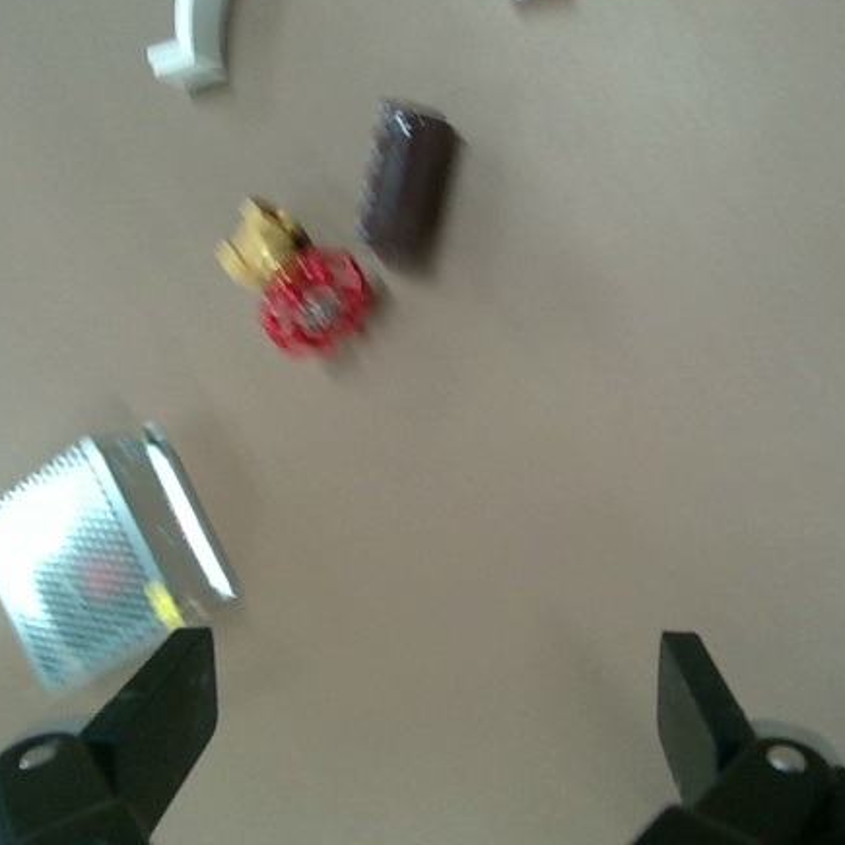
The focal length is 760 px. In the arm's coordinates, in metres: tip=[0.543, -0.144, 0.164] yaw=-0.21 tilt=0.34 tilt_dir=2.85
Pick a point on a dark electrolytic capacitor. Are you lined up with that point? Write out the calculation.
Dark electrolytic capacitor: pixel (414, 140)
Going straight down, the gripper lands at: (592, 506)
Error right in the image ≈ -0.069 m
Error up in the image ≈ 0.157 m
Image right, in the arm's axes = (cos(yaw), sin(yaw)) = (cos(-0.21), sin(-0.21)) = (0.978, -0.208)
Image up, in the arm's axes = (-sin(yaw), cos(yaw)) = (0.208, 0.978)
Move = error right · image right + error up · image up = -0.069 · (0.978, -0.208) + 0.157 · (0.208, 0.978) = (-0.035, 0.168) m
New position = tip + move = (0.543, -0.144) + (-0.035, 0.168) = (0.508, 0.024) m
Distance to move = √((-0.035)² + 0.168²) = 0.172 m
Lined up (within 0.02 m)? 0.172 ≥ 0.02, so no
